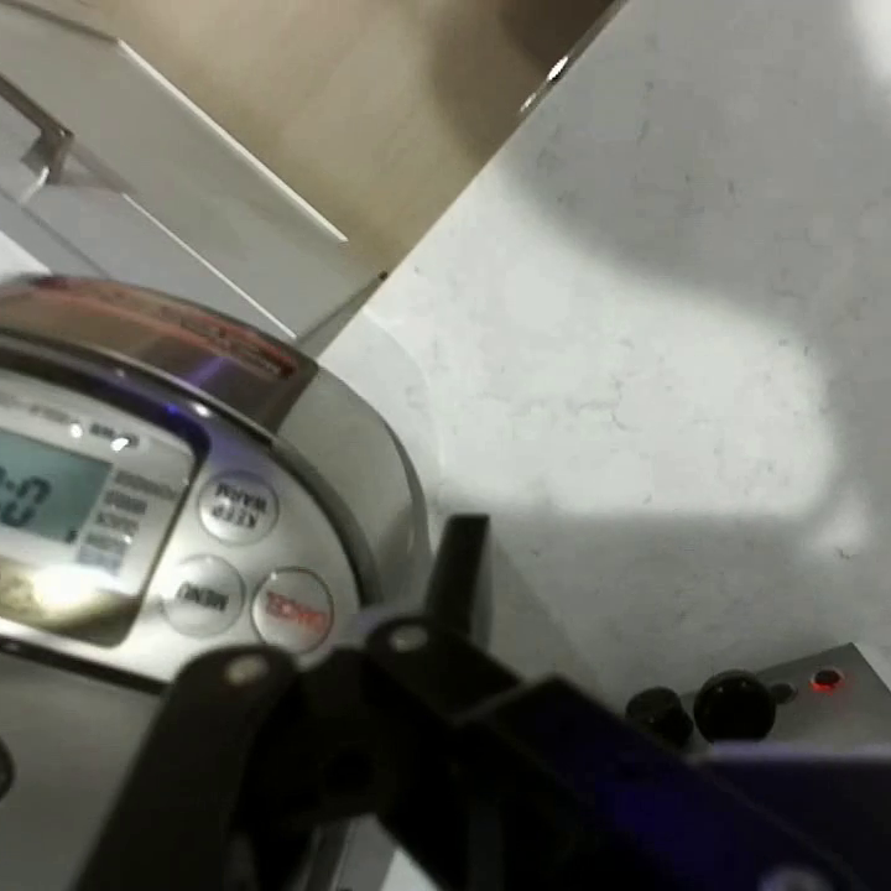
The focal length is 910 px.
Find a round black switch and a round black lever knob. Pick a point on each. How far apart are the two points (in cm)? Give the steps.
Round black switch: at (734, 703), depth ≈ 38.8 cm
Round black lever knob: at (657, 701), depth ≈ 39.6 cm
Offset in the image plane ≈ 3.2 cm
Depth offset = 39.6 − 38.8 = 0.8 cm
Straight-line distance = √(offset in the image plane² + depth offset²) = √(3.2² + 0.8²) = 3.3 cm
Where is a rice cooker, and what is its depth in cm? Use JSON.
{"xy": [90, 493], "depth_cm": 23.4}
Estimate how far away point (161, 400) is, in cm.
24.6
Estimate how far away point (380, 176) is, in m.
1.125
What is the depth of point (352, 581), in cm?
25.6
